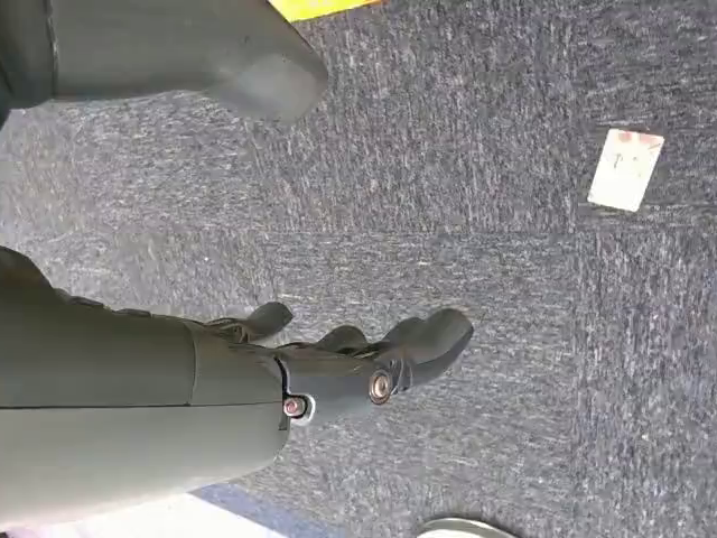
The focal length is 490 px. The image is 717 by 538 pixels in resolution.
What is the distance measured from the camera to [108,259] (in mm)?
1222

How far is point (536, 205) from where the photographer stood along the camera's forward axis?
0.648 m

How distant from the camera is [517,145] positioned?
2.073 feet

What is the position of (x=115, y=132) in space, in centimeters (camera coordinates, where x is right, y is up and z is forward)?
(-52.7, 29.5, 102.6)

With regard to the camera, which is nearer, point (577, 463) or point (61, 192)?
point (577, 463)

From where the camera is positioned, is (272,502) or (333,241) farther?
(272,502)

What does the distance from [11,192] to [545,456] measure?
5.027 ft

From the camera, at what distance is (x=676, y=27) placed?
1.674 feet

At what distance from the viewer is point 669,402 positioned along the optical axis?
65.8 centimetres

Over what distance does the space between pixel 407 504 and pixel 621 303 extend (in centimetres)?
62.7

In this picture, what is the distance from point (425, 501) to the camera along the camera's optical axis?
978mm

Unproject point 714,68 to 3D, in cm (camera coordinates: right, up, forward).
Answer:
(36.3, 20.4, 50.9)

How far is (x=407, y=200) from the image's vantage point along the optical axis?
0.739m

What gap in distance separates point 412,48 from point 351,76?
0.338 feet

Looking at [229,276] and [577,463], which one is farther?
[229,276]

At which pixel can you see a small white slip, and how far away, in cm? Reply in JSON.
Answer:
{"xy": [625, 170], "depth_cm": 58.2}

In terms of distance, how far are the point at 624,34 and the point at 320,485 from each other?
1.049 m

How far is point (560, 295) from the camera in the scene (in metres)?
0.677
